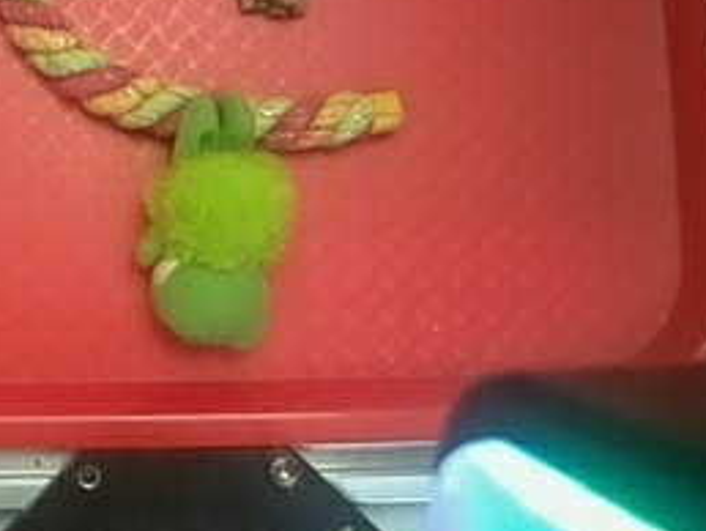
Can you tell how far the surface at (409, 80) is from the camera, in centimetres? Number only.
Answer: 30.9
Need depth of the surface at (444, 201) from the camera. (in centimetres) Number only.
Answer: 31.1
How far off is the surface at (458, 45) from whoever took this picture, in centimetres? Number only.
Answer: 31.4
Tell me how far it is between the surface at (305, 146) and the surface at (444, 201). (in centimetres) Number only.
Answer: 5.2
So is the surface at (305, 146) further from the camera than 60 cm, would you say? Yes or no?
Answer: No.
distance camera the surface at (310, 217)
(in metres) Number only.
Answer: 0.298
